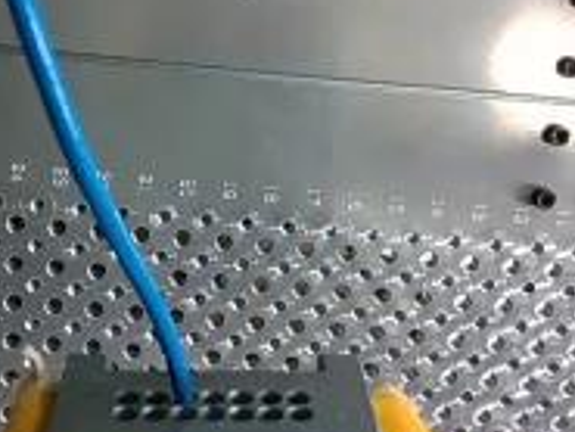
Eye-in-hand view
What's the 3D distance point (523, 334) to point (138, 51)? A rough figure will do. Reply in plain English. ~23 cm
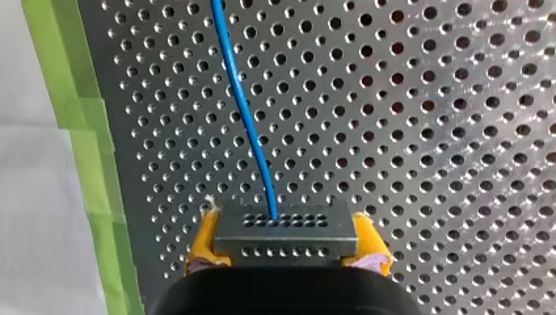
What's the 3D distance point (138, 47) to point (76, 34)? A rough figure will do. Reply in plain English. ~5 cm
